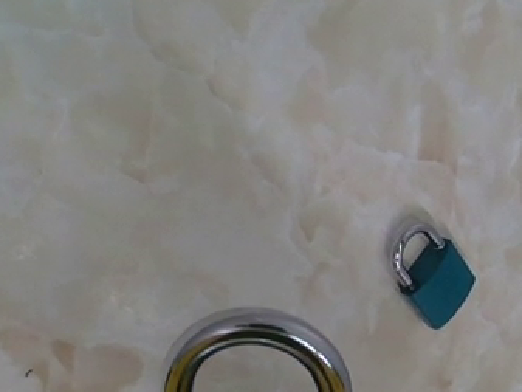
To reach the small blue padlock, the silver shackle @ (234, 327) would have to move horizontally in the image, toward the right.
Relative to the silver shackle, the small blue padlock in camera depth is farther.
